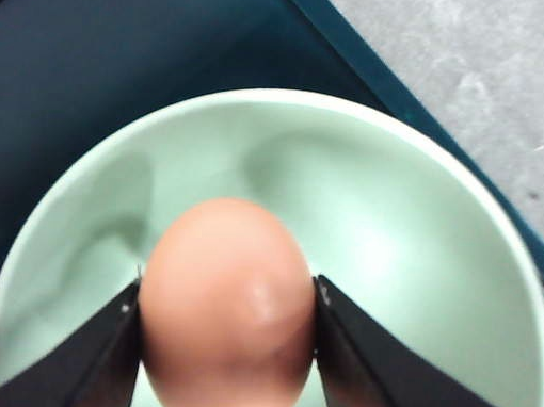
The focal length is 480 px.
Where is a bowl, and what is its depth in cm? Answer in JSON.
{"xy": [385, 214], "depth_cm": 14.6}
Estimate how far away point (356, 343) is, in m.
0.092
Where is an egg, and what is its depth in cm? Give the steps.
Position in the image: (226, 295)
Opposite edges: (141, 315), (314, 315)
Size in the image = 314 - 141 = 173 px
True size: about 3.7 cm
Depth = focal length * true size / size in the image = 480 * 3.7 / 173 = 10.3 cm
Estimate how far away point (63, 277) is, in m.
0.135
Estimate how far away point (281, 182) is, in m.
0.159
